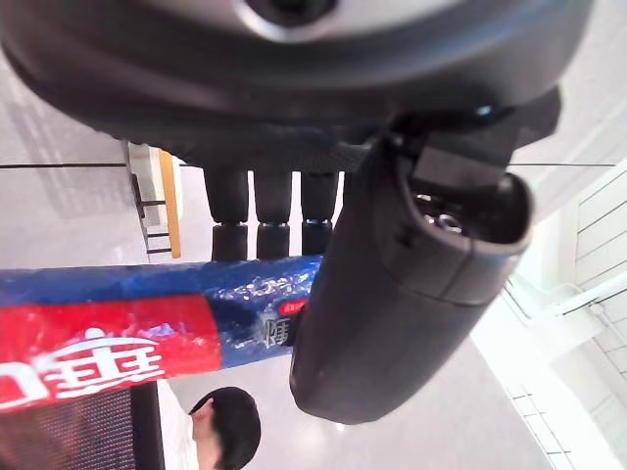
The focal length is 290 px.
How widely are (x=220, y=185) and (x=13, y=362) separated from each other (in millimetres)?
83

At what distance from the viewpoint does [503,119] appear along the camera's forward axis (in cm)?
4.4

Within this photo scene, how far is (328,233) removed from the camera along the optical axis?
13.9cm

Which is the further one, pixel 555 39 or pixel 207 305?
pixel 207 305

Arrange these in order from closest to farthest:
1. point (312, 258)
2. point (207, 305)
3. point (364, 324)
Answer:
1. point (364, 324)
2. point (207, 305)
3. point (312, 258)

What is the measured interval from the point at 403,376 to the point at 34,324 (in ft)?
0.291

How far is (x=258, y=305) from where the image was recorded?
0.321ft

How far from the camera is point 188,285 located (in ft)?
0.303

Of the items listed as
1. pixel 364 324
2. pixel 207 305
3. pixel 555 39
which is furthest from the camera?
pixel 207 305

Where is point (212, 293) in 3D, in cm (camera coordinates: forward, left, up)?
(9.4, 3.3, -1.5)

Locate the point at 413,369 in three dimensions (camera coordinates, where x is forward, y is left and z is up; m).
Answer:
(0.066, -0.022, -0.028)

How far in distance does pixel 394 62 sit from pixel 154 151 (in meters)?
0.338

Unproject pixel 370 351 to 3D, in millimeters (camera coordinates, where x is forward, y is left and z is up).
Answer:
(65, -12, -24)

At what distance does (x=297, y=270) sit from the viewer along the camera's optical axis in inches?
4.25

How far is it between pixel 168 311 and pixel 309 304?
42 mm

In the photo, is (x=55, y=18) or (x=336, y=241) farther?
(x=336, y=241)

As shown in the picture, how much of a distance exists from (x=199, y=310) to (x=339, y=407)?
50mm

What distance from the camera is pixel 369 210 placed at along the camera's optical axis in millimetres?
55

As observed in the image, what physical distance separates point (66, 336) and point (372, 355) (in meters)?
0.075

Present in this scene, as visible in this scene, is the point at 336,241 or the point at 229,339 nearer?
the point at 336,241

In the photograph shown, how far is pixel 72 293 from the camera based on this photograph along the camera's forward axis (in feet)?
0.253

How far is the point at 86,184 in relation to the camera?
45.0 centimetres

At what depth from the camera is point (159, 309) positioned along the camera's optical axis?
8.5 centimetres
